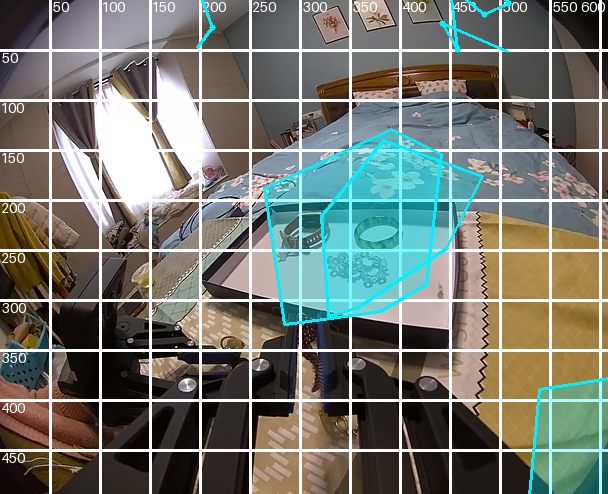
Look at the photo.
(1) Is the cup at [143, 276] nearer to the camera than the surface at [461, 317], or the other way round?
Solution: The surface at [461, 317] is in front.
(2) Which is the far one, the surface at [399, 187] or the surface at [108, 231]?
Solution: The surface at [108, 231] is more distant.
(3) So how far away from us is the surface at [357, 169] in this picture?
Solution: Somewhere near 23.8 inches.
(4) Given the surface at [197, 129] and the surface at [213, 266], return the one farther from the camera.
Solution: The surface at [197, 129] is more distant.
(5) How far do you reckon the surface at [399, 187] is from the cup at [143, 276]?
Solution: My estimate is 23.5 inches.
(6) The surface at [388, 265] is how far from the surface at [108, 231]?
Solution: Around 92.3 inches, point to point.
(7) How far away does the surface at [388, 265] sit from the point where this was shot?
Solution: Close to 9.6 inches.
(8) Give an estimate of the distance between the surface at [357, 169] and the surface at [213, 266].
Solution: Around 18.9 inches.
